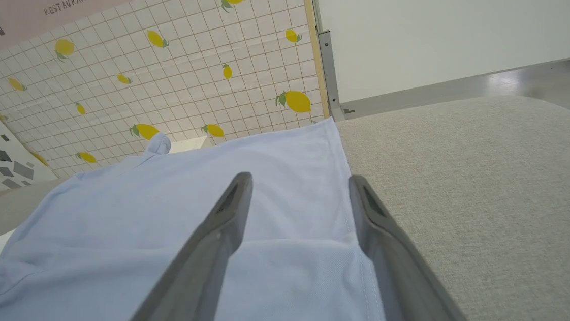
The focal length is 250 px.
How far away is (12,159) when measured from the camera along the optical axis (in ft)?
3.615

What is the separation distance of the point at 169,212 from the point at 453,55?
1.085 meters

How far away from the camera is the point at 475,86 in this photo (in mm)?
974

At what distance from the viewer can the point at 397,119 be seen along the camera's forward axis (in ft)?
1.189

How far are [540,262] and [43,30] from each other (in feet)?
3.966

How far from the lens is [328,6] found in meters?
0.835

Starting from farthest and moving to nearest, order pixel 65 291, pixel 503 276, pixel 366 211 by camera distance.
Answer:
pixel 65 291
pixel 503 276
pixel 366 211

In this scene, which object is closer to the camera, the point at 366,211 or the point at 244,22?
the point at 366,211

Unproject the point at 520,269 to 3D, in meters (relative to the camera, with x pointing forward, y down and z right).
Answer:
(0.158, 0.074, 0.159)

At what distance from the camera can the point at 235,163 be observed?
0.349 meters

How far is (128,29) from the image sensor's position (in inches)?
29.88

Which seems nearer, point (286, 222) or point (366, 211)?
point (366, 211)

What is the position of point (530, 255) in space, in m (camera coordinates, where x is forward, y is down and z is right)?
(0.164, 0.066, 0.171)

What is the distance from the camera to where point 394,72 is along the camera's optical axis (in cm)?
95.6

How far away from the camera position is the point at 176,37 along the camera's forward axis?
77.1 cm

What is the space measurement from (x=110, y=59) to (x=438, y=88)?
1.208 m

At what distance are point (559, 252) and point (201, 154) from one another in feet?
1.327

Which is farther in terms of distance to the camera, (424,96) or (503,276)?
(424,96)

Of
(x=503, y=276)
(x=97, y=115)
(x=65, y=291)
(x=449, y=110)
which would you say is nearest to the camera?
(x=503, y=276)

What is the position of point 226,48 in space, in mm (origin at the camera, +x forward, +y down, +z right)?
(783, -352, -181)

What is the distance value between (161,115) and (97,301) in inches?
32.50

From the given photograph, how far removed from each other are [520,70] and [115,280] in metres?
1.381

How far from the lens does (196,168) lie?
366 millimetres
